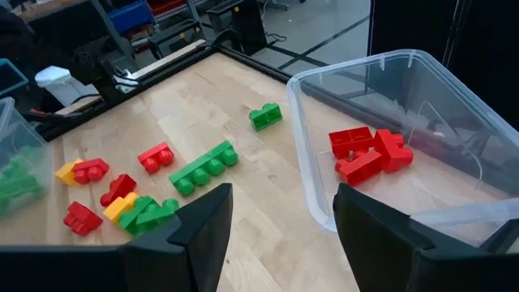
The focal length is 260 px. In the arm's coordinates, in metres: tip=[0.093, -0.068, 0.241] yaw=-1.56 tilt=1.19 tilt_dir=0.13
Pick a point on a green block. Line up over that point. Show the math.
Green block: pixel (191, 175)
Where the gripper would land: below the image
Offset right in the image ≈ -0.202 m
Offset up in the image ≈ 0.232 m
Image right, in the arm's axes = (cos(yaw), sin(yaw)) = (cos(-1.56), sin(-1.56)) = (0.011, -1.000)
Image up, in the arm's axes = (-sin(yaw), cos(yaw)) = (1.000, 0.011)
Move = offset right · image right + offset up · image up = -0.202 · (0.011, -1.000) + 0.232 · (1.000, 0.011) = (0.230, 0.205) m
New position = tip + move = (0.093, -0.068) + (0.230, 0.205) = (0.323, 0.137) m
Distance to move = √(0.230² + 0.205²) = 0.308 m
Lined up before moving (within 0.02 m)? 0.308 ≥ 0.02, so no
